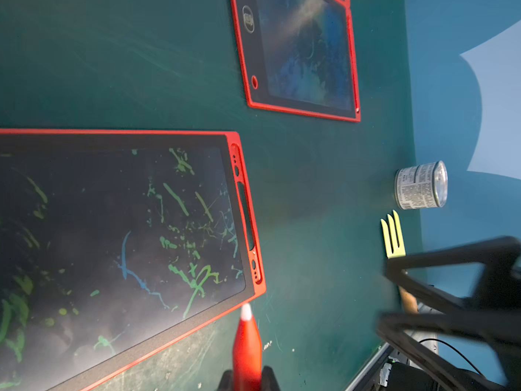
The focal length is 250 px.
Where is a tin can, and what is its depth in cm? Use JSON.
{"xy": [422, 181], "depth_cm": 40.7}
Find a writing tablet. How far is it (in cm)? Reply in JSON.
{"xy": [77, 246], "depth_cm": 14.7}
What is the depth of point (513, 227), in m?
0.46
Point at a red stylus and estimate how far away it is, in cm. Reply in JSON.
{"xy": [247, 341], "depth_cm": 8.2}
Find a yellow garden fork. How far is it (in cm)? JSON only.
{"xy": [392, 230], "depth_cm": 42.9}
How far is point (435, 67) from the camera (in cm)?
48.2
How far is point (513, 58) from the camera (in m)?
0.42
